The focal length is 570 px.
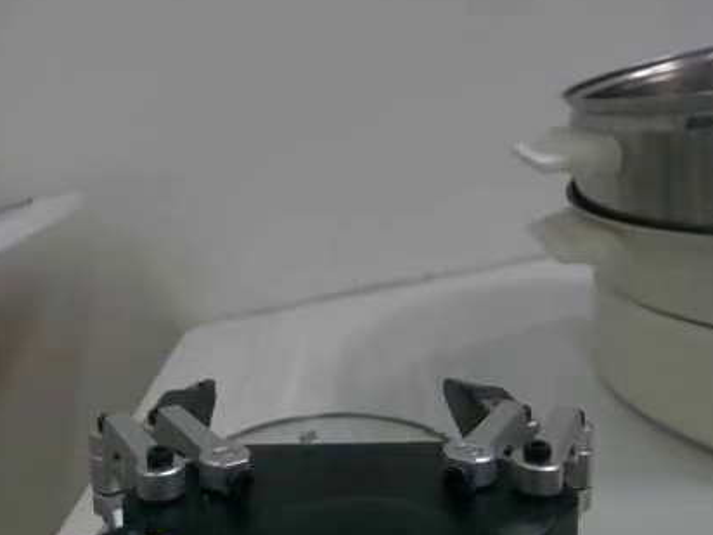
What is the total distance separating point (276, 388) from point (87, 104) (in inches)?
16.25

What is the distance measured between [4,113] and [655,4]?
757mm

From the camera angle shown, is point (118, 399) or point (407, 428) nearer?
point (407, 428)

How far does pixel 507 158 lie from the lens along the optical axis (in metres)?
0.687

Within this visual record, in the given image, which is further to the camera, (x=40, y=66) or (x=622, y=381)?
(x=40, y=66)

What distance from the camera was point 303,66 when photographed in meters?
0.645

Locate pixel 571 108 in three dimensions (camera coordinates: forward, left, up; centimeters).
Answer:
(38.2, -13.9, 10.4)

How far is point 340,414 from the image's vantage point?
0.481m

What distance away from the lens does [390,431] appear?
44.5 centimetres

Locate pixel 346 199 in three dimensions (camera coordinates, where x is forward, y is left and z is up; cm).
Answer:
(70.0, 1.3, 8.3)

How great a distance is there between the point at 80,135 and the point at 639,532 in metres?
0.671

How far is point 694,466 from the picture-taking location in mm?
361

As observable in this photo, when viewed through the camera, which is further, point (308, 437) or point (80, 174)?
point (80, 174)

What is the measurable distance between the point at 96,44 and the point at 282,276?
0.357 meters

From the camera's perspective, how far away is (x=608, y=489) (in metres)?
0.358

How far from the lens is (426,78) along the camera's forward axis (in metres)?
0.653

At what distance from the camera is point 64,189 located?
686mm

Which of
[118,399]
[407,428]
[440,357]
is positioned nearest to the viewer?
[407,428]

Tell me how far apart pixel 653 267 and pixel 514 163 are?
1.194 feet

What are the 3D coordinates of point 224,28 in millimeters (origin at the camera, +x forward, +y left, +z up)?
(629, 151, 272)

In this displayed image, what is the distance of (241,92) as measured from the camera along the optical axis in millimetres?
653

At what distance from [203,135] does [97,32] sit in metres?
0.168

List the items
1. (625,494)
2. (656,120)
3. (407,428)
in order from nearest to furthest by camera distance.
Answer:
(656,120), (625,494), (407,428)
